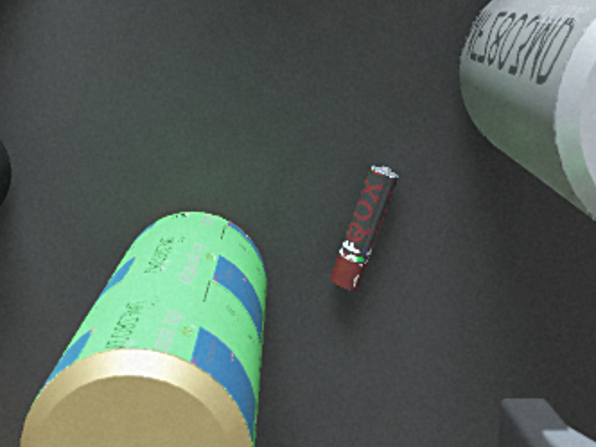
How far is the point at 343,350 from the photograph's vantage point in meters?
0.339

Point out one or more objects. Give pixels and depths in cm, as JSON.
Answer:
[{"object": "battery", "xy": [363, 227], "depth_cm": 31.7}, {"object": "can", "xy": [155, 399], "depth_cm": 19.8}]

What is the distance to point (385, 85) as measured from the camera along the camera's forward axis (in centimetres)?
31.4

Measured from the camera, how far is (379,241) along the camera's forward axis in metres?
0.329

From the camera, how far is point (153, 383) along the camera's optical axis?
19.7cm

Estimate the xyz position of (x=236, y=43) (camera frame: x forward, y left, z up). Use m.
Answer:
(0.310, 0.022, 0.063)

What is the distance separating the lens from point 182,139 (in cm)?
31.9

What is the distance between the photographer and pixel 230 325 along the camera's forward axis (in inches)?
9.32

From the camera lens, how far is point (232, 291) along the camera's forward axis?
260 mm

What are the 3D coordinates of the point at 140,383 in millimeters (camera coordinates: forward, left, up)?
(197, 34, -35)

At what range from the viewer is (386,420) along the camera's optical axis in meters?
0.347
